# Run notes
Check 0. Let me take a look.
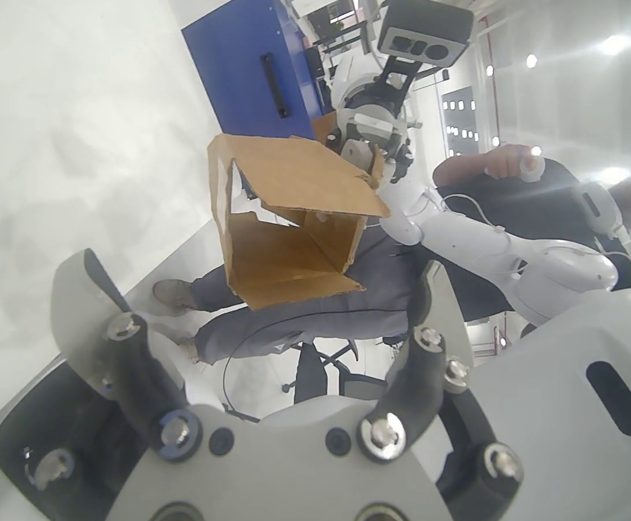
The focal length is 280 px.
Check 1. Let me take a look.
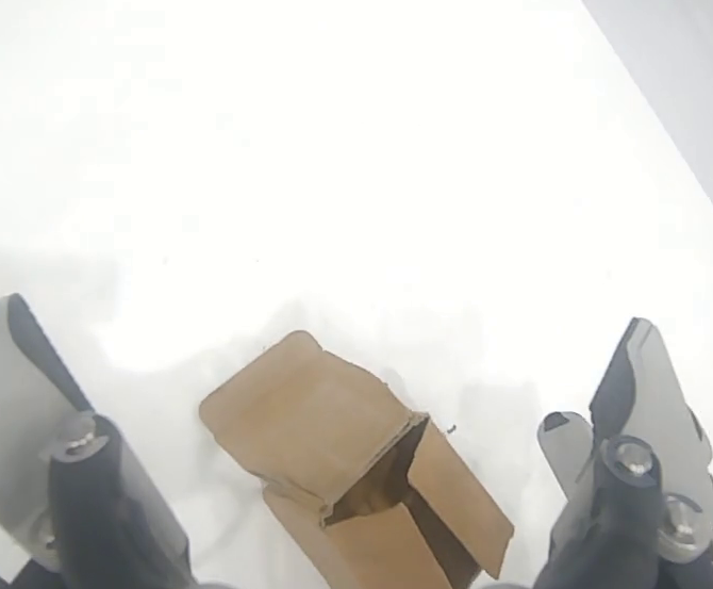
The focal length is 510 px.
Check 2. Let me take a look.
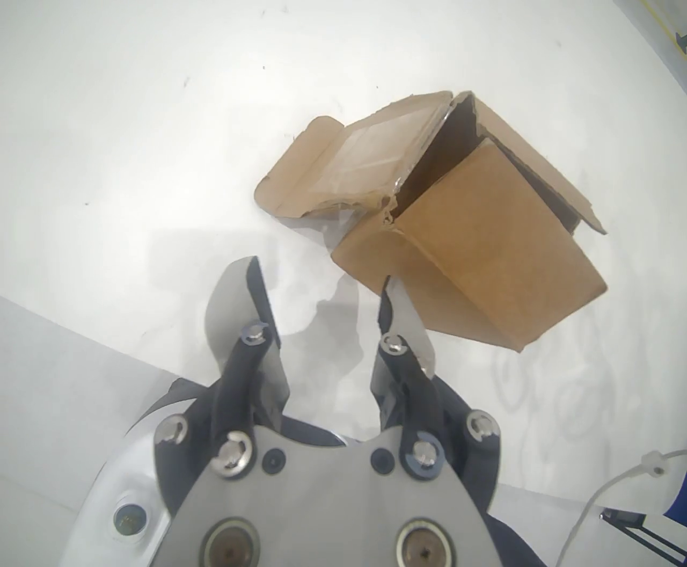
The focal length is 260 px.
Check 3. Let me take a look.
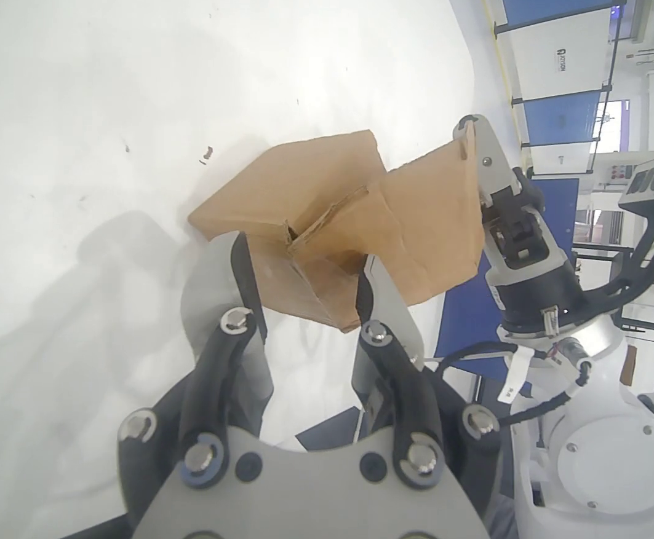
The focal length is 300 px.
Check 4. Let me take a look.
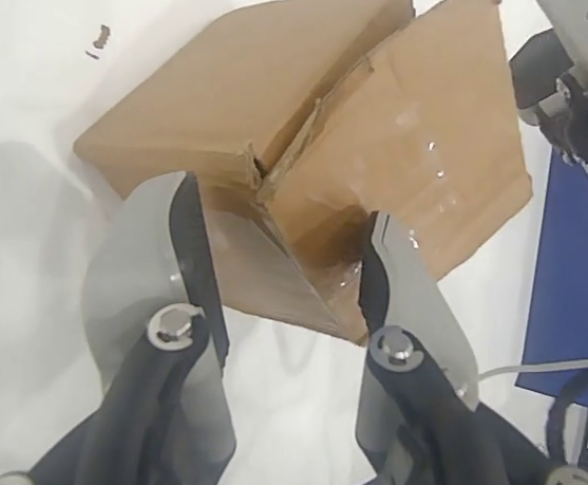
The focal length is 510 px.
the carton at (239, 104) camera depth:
133 millimetres
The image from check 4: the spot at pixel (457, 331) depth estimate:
99 millimetres
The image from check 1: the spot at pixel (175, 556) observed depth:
75 millimetres
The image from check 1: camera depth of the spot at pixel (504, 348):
372 millimetres
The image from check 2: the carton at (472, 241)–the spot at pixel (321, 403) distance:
129 millimetres
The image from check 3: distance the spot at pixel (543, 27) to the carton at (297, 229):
4232 millimetres
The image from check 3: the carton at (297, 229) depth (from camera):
123 millimetres
